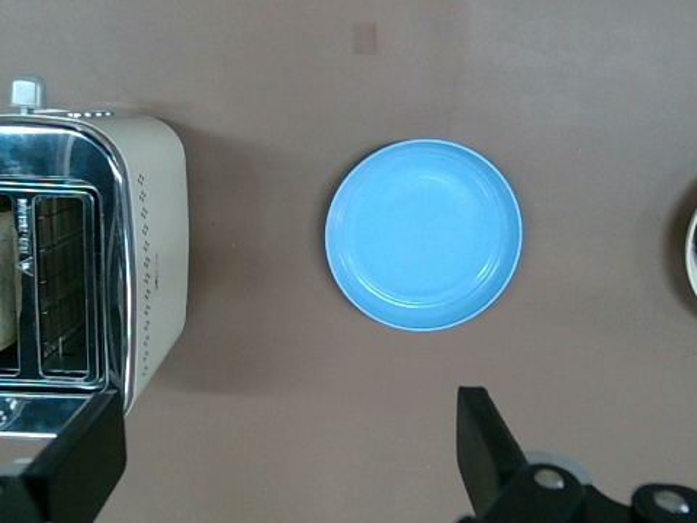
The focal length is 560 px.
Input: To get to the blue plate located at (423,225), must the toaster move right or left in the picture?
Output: right
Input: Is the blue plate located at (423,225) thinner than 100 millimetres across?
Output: no
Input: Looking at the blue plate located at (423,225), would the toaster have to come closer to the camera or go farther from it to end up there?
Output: farther
